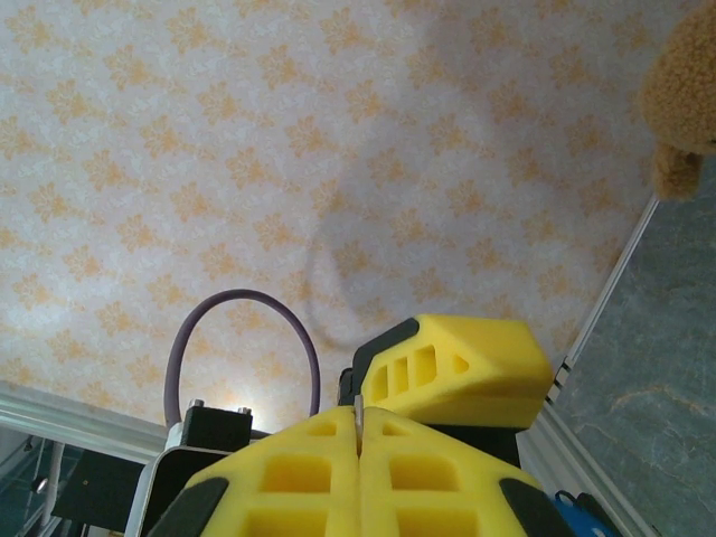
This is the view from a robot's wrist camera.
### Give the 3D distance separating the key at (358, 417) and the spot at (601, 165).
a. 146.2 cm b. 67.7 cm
b

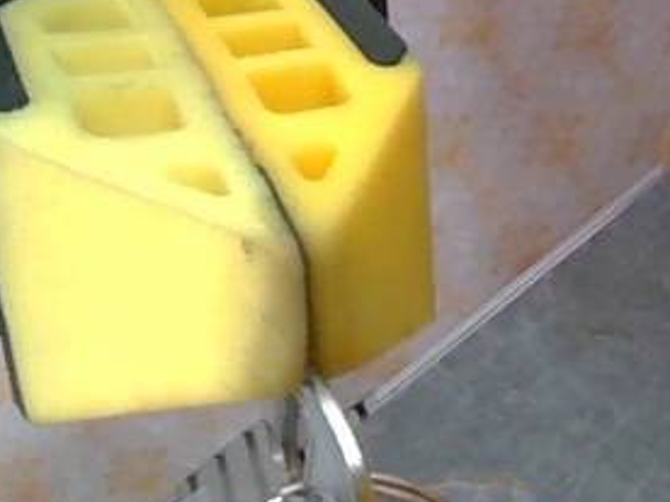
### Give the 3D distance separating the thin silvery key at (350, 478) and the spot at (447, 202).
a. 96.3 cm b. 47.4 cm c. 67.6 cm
c

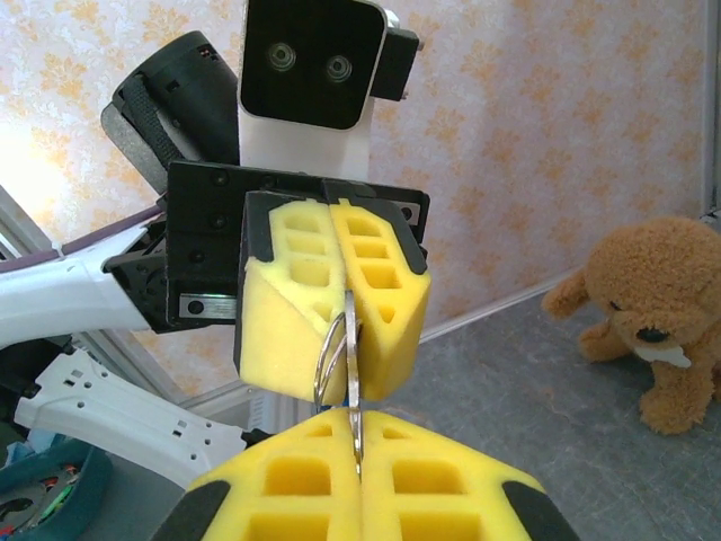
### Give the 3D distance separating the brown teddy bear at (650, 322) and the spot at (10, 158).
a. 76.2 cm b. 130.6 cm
a

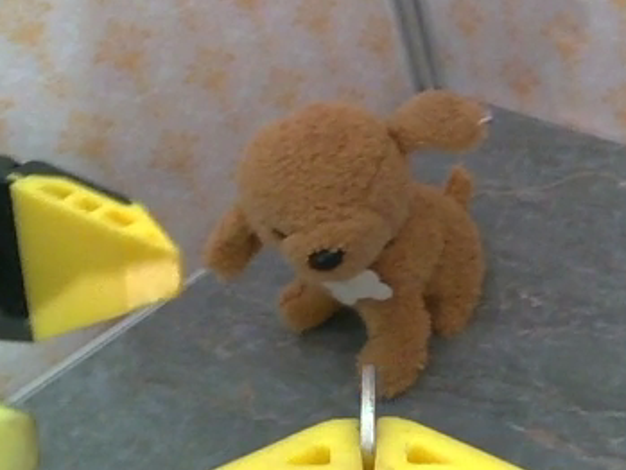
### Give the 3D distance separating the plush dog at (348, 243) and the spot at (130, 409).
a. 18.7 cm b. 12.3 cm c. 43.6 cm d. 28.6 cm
d

